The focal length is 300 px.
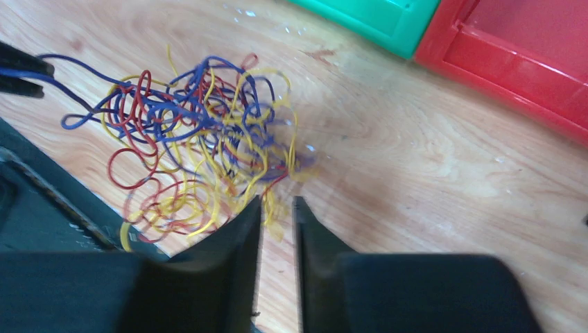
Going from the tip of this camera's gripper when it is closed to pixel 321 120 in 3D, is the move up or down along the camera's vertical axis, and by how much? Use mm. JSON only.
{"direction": "up", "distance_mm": 52}

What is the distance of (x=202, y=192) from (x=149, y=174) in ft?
0.189

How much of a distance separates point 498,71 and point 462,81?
0.018m

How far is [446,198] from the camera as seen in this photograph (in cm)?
19.1

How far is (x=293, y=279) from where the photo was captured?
0.712 ft

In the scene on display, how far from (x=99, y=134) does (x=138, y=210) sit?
89 millimetres

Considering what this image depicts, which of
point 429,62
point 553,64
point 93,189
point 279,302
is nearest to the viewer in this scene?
point 553,64

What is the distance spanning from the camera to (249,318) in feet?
0.307

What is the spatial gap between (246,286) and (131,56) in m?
0.282

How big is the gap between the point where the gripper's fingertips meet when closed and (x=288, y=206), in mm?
75

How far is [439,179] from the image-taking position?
7.59 inches

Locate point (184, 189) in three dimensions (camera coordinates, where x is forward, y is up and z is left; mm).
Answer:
(251, -20, 90)

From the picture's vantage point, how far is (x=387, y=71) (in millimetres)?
209

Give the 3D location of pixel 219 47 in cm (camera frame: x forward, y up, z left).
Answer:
(25.4, 10.0, 6.1)

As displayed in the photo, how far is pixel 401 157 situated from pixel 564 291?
0.382 ft

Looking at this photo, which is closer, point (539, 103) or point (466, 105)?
point (539, 103)

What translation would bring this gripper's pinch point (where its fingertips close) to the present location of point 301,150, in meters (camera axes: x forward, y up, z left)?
(0.074, 0.030, -0.014)

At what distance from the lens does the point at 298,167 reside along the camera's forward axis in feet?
0.732

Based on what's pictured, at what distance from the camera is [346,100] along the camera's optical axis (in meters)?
0.216

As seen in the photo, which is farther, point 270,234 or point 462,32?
point 270,234

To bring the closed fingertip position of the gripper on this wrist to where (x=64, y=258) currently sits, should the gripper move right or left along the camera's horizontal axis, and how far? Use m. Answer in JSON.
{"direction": "left", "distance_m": 0.020}

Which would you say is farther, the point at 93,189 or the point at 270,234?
the point at 93,189

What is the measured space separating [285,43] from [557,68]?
0.555 ft

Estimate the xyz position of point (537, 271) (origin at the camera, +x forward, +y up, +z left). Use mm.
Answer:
(173, -63, -144)

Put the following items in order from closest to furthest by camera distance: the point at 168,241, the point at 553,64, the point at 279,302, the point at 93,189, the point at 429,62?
the point at 553,64 < the point at 429,62 < the point at 279,302 < the point at 168,241 < the point at 93,189

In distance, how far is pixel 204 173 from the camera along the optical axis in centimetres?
24.7

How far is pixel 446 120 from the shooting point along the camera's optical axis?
194mm
